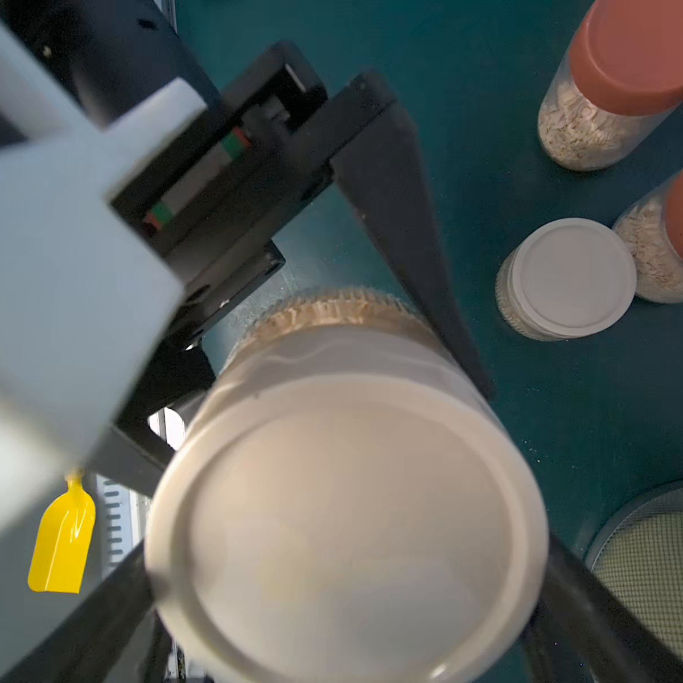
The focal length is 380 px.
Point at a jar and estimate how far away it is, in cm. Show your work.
Pixel: (647, 48)
Endpoints: (570, 46), (681, 101)
Size in pixels = sqrt((681 - 570)^2 + (101 - 46)^2) = 124 px
Actual size ≈ 7.6 cm
Distance = focal length * actual size / size in pixels = 380 * 7.6 / 124 = 23.3 cm
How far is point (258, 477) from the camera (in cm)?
6.6
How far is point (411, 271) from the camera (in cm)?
9.4
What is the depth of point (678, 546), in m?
0.259
